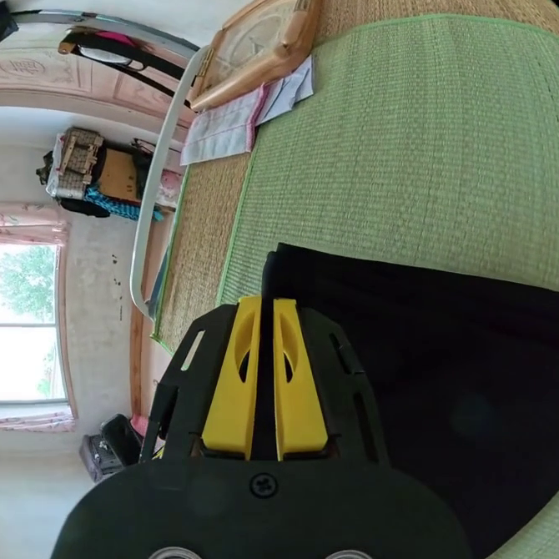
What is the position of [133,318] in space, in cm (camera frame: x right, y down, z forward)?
(-193.4, 47.5, 270.3)

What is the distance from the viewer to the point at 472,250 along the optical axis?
20.2 centimetres

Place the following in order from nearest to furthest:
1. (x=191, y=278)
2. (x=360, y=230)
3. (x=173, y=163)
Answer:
(x=360, y=230) → (x=191, y=278) → (x=173, y=163)

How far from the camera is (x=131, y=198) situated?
1.866 meters

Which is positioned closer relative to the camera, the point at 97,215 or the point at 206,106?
the point at 206,106

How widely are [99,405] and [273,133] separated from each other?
3983 millimetres

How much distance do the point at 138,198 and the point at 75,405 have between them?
9.868 ft

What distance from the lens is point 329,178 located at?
0.334 m

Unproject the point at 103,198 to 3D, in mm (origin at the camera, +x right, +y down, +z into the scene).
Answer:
(-1584, -781, 1720)

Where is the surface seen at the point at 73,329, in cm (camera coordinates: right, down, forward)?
(-258.3, 55.1, 220.9)

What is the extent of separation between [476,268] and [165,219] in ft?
9.019

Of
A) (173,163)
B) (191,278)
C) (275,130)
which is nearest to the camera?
(275,130)

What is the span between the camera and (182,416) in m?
0.058

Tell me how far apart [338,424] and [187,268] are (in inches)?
24.26

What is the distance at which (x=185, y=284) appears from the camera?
60.6cm

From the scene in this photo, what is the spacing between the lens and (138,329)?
275.9cm

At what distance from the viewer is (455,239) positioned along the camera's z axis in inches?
8.52

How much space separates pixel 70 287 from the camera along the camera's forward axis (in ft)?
6.956

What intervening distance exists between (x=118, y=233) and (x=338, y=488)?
3.102 m

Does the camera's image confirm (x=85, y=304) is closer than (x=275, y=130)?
No

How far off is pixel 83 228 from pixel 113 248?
1.490ft

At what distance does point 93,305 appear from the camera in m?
2.341

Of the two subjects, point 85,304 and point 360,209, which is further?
point 85,304
